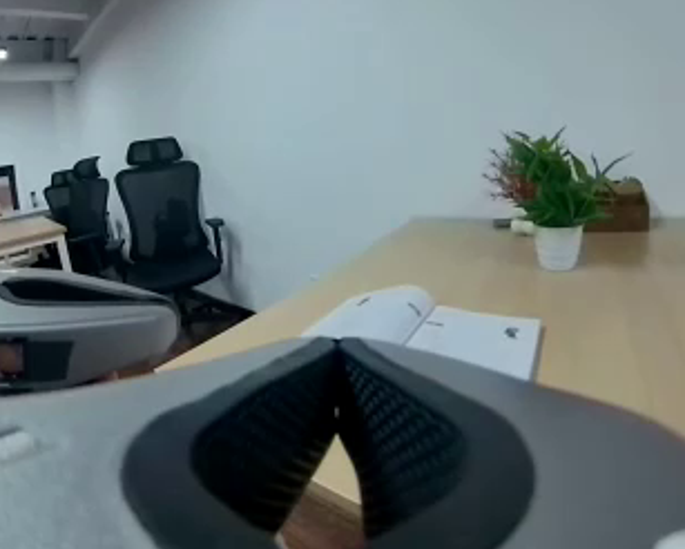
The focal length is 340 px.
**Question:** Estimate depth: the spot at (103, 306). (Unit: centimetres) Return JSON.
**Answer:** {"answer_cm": 14.6}

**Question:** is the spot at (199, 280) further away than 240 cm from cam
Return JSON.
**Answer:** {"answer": false}

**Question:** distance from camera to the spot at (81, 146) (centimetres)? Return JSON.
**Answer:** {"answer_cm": 329.2}

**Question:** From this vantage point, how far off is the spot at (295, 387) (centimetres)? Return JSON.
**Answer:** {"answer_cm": 9.9}

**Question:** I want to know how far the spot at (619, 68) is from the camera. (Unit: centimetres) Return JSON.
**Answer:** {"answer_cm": 68.9}

